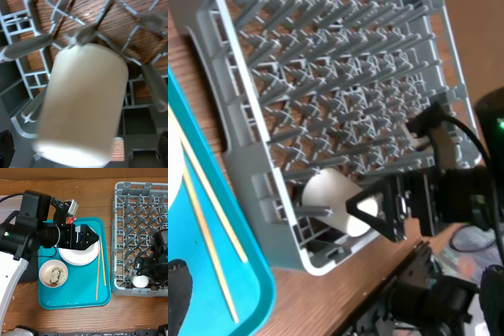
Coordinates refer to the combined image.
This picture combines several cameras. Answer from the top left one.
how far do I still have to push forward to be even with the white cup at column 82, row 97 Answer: 0.9 in more.
